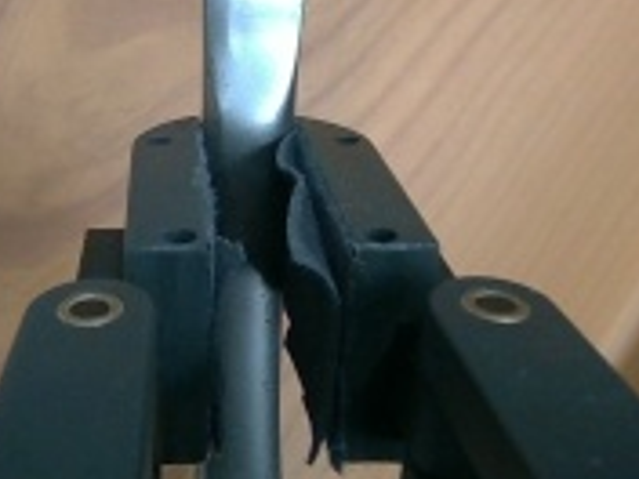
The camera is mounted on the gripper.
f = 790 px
Relative to the camera, is the spot at pixel [5, 99] nearer than the spot at pixel [335, 426]? Yes or no?
No.
Of the spot at pixel [285, 59] and the spot at pixel [5, 88], which sits deeper in the scene?
spot at pixel [5, 88]
How far off is the spot at pixel [99, 1] from whoever took this picture in cm? A rough figure will do. Number only.
15
Please determine how far apart the spot at pixel [5, 88] and the spot at pixel [357, 400] are. Use cm. A rough figure will do. Number only.
10
For this image, is the spot at pixel [357, 400] less than 3.6 centimeters away from the camera? Yes or no?
No.
